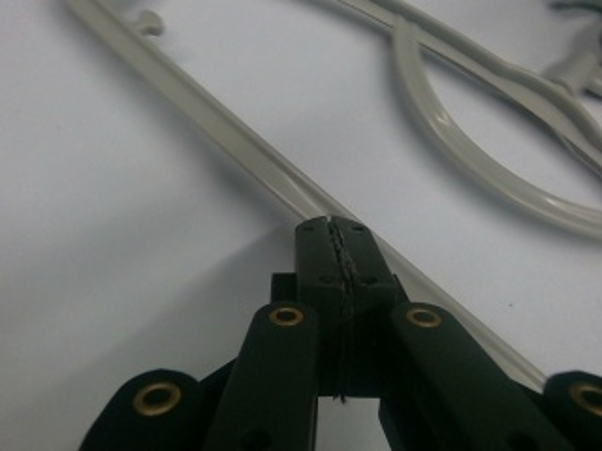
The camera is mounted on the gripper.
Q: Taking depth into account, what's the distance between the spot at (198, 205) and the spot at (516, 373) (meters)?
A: Estimated: 0.092 m.
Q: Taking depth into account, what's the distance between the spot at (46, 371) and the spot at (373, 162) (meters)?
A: Estimated: 0.113 m.
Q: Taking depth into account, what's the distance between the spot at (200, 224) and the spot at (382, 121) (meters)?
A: Estimated: 0.074 m.
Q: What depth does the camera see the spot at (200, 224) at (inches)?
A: The spot at (200, 224) sits about 4.6 in away.
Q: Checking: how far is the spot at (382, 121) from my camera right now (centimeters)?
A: The camera is 14.5 cm from the spot at (382, 121).
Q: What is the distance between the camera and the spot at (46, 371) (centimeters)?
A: Depth: 10.2 cm.
